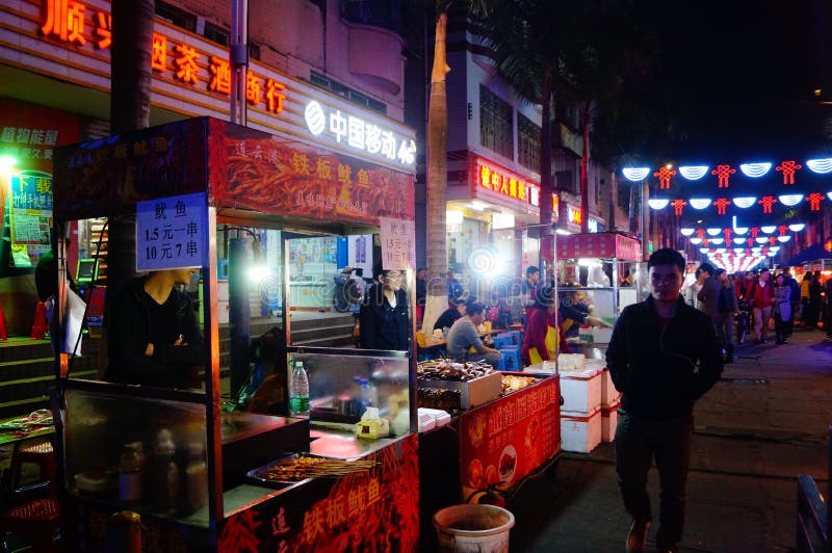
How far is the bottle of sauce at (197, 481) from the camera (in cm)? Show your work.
Edges: (194, 442), (196, 511)
Actual size ≈ 39.3 cm
Size in pixels = √((196 - 194)² + (511 - 442)²) = 69 px
Focal length ≈ 580 px
Depth = focal length × actual size / size in pixels = 580 × 39.3 / 69 = 330.3 cm
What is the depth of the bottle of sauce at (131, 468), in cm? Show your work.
Edges: (133, 442), (128, 501)
Actual size ≈ 35.2 cm
Size in pixels = √((133 - 128)² + (501 - 442)²) = 59 px
Depth = focal length × actual size / size in pixels = 580 × 35.2 / 59 = 346.0 cm
